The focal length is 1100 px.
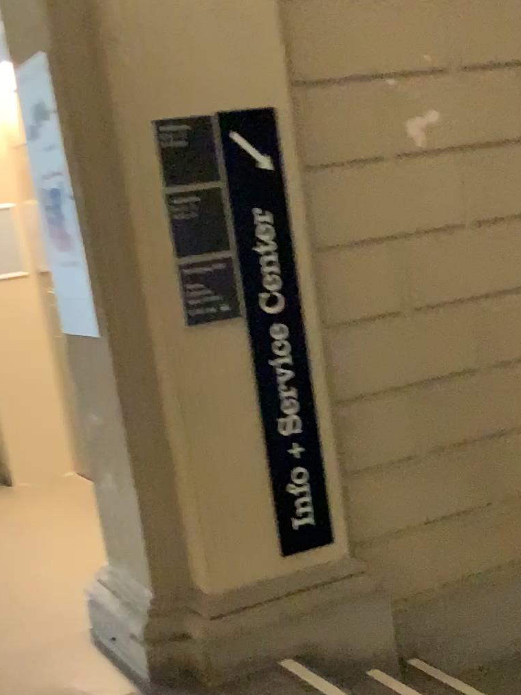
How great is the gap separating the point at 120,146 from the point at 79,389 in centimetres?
89

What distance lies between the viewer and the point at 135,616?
3.83 metres

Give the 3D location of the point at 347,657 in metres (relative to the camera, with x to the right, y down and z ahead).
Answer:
(0.30, 1.08, 3.72)

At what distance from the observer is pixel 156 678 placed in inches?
143

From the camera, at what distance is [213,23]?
3564 mm

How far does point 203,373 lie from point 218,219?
0.51 meters

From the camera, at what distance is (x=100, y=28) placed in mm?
3498

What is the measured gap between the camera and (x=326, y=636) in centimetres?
371

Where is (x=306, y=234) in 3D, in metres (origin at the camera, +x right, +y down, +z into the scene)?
(0.16, -0.40, 3.92)

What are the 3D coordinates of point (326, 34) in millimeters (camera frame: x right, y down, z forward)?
(233, -1087, 3923)

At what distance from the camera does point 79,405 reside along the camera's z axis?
3934mm

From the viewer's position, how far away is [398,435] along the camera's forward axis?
4137mm

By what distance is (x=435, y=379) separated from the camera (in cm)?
421

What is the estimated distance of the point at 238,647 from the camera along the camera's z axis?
3611 mm

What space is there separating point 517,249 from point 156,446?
1703 millimetres
